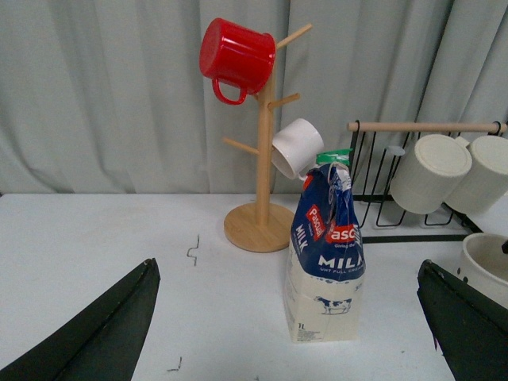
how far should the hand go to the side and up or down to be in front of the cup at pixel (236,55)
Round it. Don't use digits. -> Left: one inch, then up: one inch
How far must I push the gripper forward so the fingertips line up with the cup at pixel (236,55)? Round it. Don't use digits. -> Twelve inches
